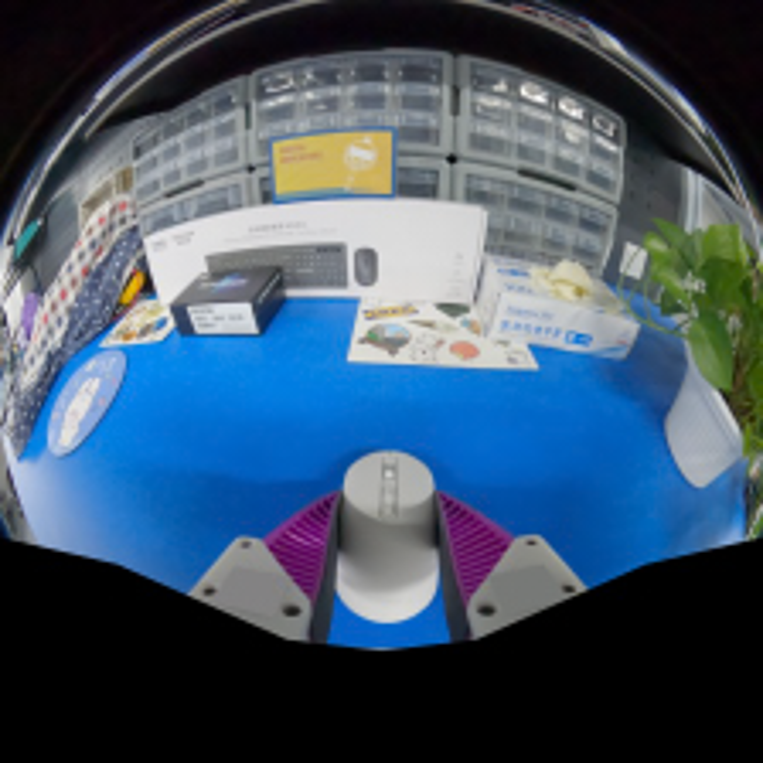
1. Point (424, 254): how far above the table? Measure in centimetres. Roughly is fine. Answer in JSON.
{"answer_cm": 7}
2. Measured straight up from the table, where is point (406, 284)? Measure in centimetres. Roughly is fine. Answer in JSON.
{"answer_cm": 3}
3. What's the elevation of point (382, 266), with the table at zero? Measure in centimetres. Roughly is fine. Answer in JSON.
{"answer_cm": 5}
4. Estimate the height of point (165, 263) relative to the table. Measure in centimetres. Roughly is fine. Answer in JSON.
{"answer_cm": 8}
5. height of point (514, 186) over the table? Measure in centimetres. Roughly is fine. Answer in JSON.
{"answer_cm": 17}
